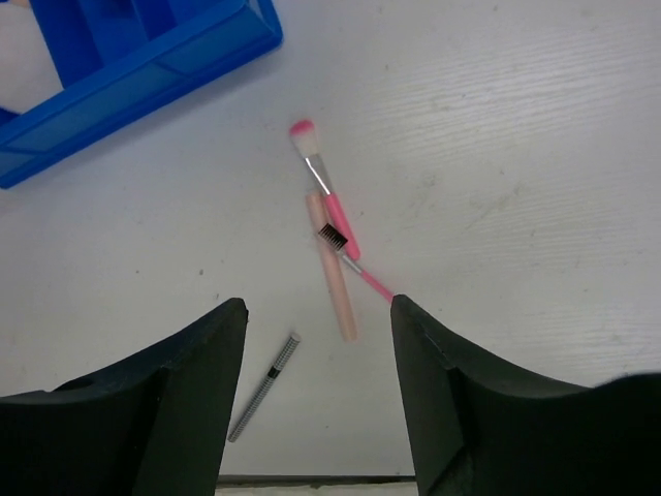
> What distance is the blue tray at (168, 35) from the robot's fingertips? (in mm) Roughly is fine. Reply in plain English.
226 millimetres from the fingertips.
> How far is the pale pink stick at (338, 291) laterally from where the fingertips are? (in mm) Roughly is fine. Reply in plain English.
My estimate is 11 millimetres to the right.
> How far should I advance the hand so its fingertips are level with the pale pink stick at (338, 291)? (in mm) Roughly is fine. Reply in plain English.
About 115 millimetres, forward only.
